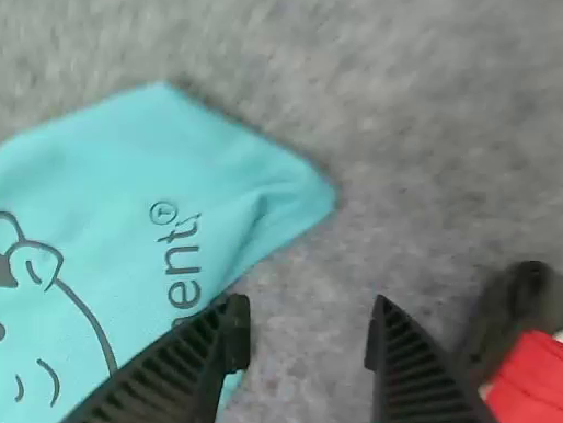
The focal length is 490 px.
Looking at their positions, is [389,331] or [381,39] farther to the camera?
[381,39]

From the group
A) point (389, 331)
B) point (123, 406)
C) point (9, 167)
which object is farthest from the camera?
point (9, 167)

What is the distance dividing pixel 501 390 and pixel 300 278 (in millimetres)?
95

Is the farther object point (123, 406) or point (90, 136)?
point (90, 136)

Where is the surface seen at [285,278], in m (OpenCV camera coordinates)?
(0.002, 0.032, 0.231)

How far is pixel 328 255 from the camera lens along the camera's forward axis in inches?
9.11

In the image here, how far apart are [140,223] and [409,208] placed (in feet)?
0.403

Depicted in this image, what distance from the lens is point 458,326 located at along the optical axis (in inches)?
9.38

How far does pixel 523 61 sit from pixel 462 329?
0.129 metres

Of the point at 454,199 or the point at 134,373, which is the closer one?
the point at 134,373

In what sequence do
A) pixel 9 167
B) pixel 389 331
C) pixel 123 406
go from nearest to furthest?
pixel 123 406, pixel 389 331, pixel 9 167

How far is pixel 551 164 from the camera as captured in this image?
0.778 feet

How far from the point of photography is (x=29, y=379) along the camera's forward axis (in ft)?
0.707

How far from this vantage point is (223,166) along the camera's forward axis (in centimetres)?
21.7

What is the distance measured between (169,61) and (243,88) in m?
0.034

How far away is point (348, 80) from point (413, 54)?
3.2 cm

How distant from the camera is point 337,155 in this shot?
22.9cm

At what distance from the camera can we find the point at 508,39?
0.760 feet

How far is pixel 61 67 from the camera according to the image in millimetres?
217

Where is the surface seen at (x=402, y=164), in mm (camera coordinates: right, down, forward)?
(57, -22, 231)

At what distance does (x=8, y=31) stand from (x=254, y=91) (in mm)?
107

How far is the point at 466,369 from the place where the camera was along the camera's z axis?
219 millimetres

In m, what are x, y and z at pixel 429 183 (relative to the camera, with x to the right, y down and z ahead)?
(0.070, -0.013, 0.233)
